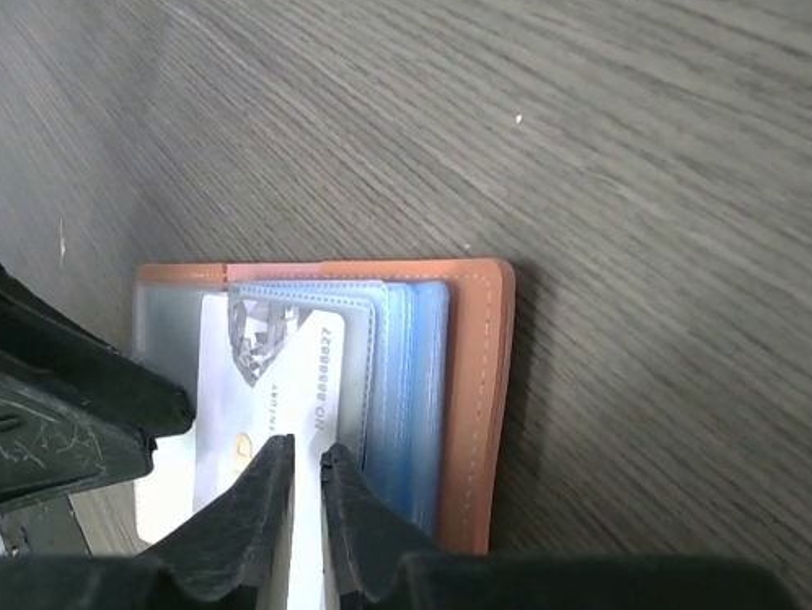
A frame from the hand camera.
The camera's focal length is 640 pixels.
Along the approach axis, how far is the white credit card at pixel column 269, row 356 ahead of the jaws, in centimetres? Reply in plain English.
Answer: Along the gripper's pointing direction, the white credit card at pixel column 269, row 356 lies ahead of the fingertips by 3.2 centimetres.
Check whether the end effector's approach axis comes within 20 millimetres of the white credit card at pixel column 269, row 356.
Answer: Yes
